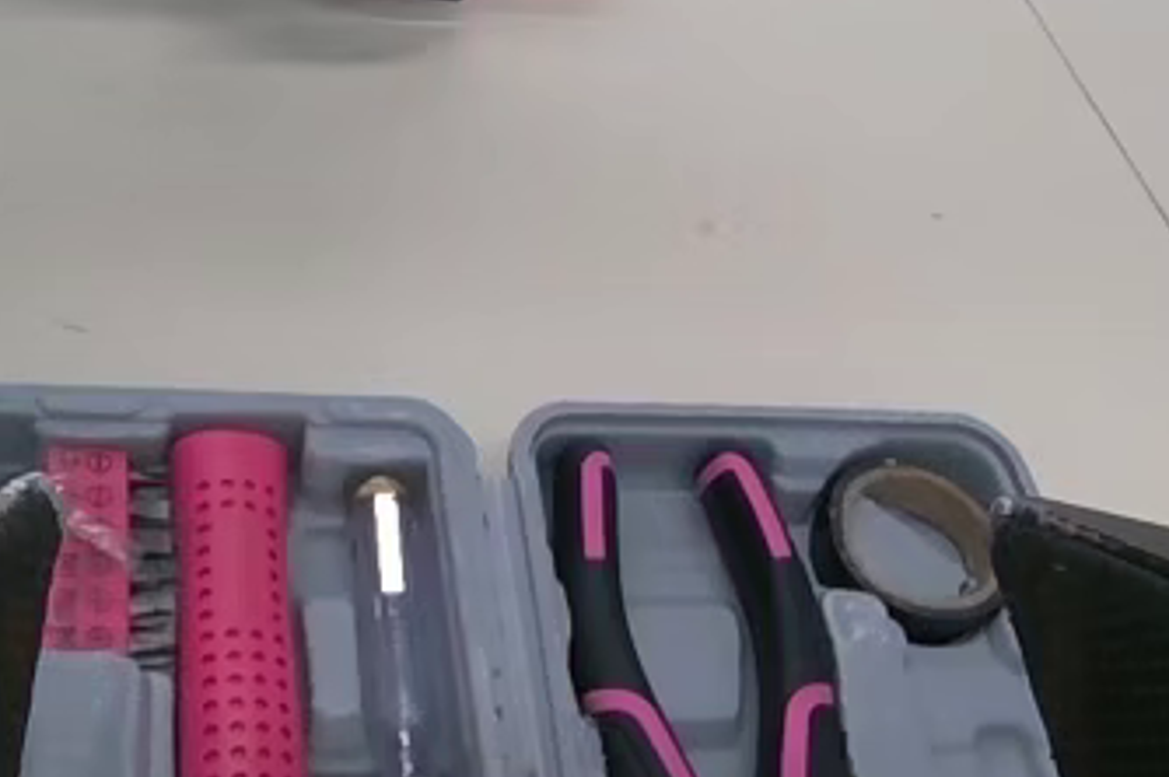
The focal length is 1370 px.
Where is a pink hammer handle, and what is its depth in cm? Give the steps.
Pixel: (243, 775)
Opposite edges: (180, 695), (299, 692)
Apparent size = √((299 − 180)² + (695 − 692)²) = 119 px
Physical size ≈ 2.1 cm
Depth = focal length × physical size / apparent size = 1370 × 2.1 / 119 = 24.2 cm
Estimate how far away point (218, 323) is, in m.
0.31
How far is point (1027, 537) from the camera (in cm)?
9.7
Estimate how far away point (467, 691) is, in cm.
24.8
